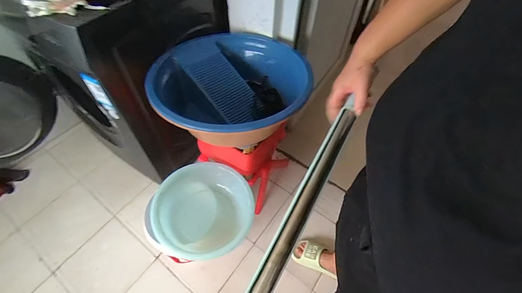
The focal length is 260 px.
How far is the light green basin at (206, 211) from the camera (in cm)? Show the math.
Endpoints: (145, 213), (254, 213)
Physical span ~ 37.8 cm
Apparent span = 254 - 145 = 109 px
Depth = focal length * physical span / apparent span = 260 * 37.8 / 109 = 90.2 cm
